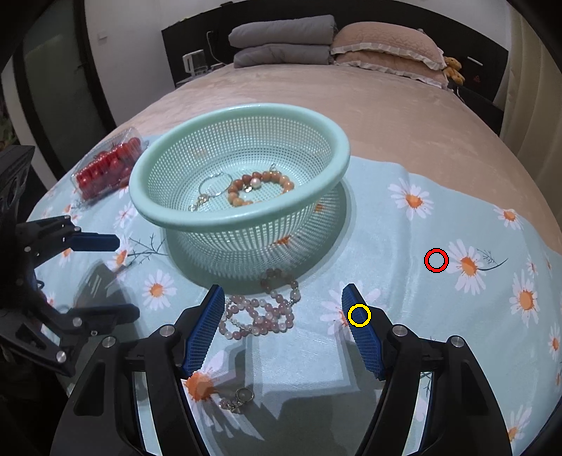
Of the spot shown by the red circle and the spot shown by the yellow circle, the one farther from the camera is the spot shown by the red circle.
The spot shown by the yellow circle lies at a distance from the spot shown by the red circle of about 5.3 in.
